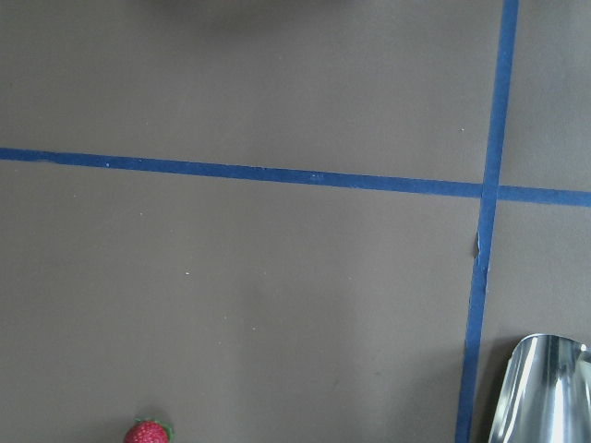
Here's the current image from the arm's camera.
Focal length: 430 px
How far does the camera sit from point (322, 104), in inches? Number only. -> 12.3
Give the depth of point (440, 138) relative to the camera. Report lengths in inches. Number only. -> 11.8
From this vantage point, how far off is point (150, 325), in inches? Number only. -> 13.3
